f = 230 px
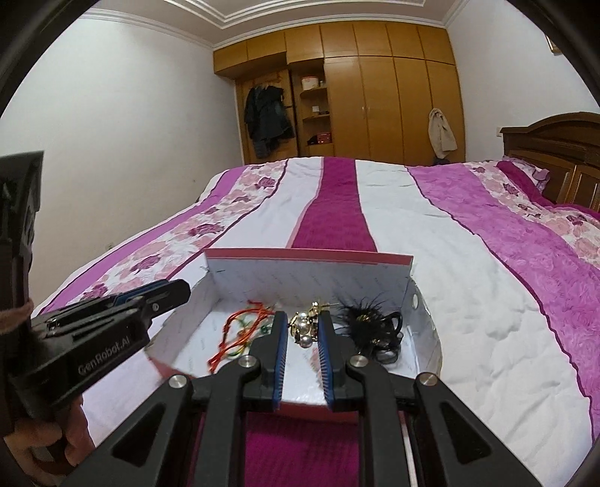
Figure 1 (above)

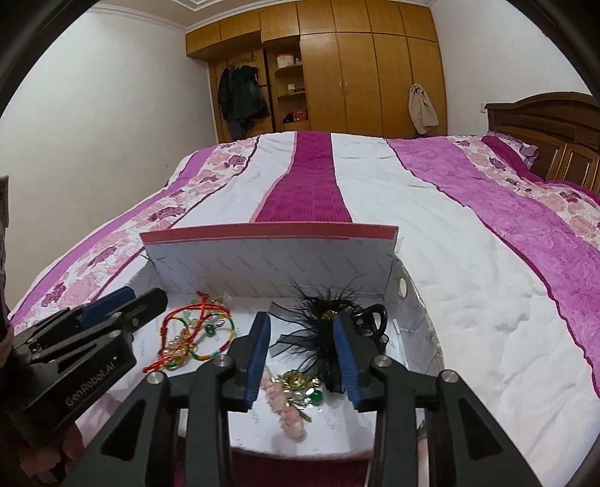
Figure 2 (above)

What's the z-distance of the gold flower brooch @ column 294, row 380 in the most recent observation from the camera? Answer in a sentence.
The gold flower brooch @ column 294, row 380 in the most recent observation lies at roughly 153mm from the camera.

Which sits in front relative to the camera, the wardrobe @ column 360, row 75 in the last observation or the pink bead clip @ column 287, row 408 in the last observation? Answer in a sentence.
In the depth comparison of the wardrobe @ column 360, row 75 in the last observation and the pink bead clip @ column 287, row 408 in the last observation, the closer one is the pink bead clip.

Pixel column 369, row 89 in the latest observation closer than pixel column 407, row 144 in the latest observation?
no

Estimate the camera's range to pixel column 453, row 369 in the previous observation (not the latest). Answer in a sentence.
Pixel column 453, row 369 in the previous observation (not the latest) has a depth from the camera of 176mm.

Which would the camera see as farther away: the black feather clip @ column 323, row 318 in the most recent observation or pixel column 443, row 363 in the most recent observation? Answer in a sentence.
Depth comparison of the black feather clip @ column 323, row 318 in the most recent observation and pixel column 443, row 363 in the most recent observation: the farther is the black feather clip @ column 323, row 318 in the most recent observation.

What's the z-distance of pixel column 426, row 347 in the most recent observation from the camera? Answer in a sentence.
Relative to the camera, pixel column 426, row 347 in the most recent observation sits at a depth of 132mm.

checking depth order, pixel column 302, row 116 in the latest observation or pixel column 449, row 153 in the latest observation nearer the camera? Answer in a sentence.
Out of pixel column 302, row 116 in the latest observation and pixel column 449, row 153 in the latest observation, closest to the camera is pixel column 449, row 153 in the latest observation.

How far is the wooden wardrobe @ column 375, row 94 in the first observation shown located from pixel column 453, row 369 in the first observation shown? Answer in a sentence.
From the wooden wardrobe @ column 375, row 94 in the first observation shown to pixel column 453, row 369 in the first observation shown it is 2680mm.

